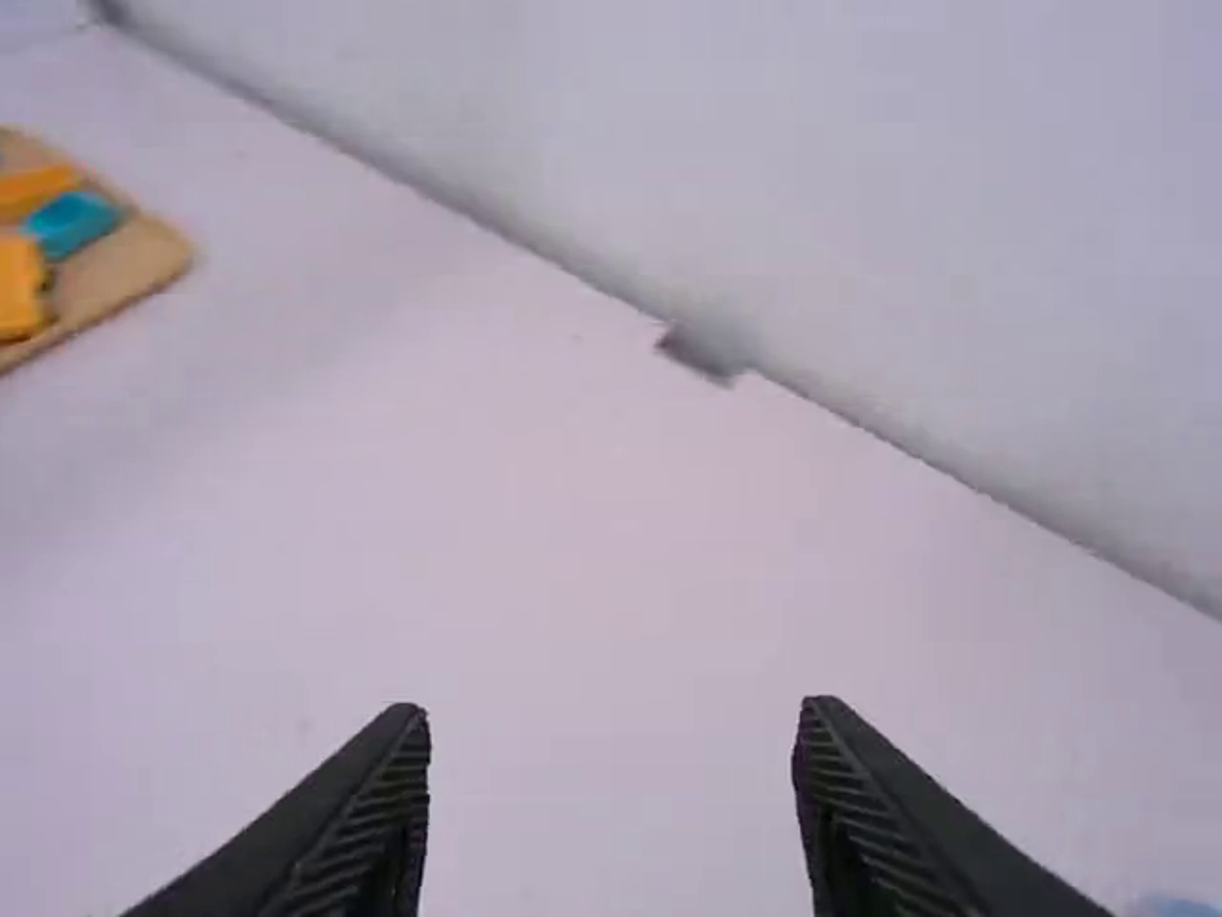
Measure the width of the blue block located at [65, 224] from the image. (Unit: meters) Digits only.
0.055

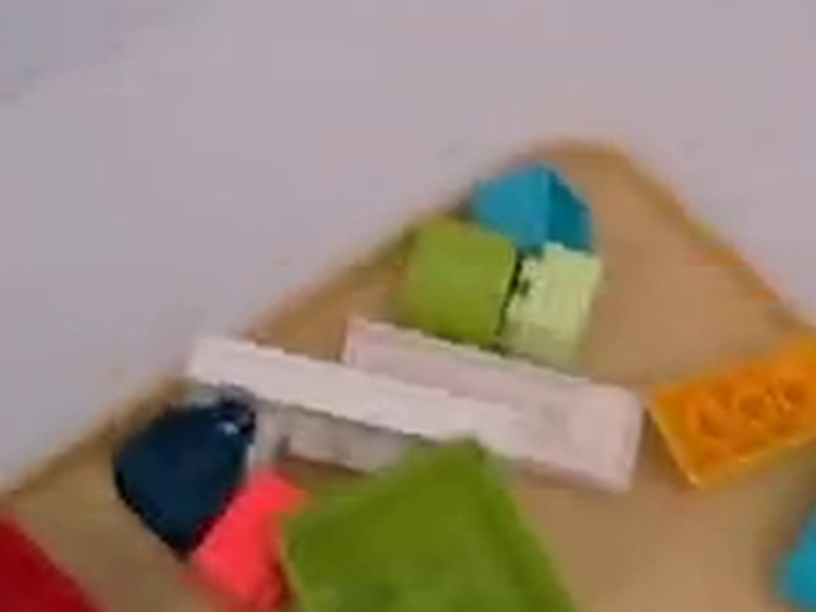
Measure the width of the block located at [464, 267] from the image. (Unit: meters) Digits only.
0.032

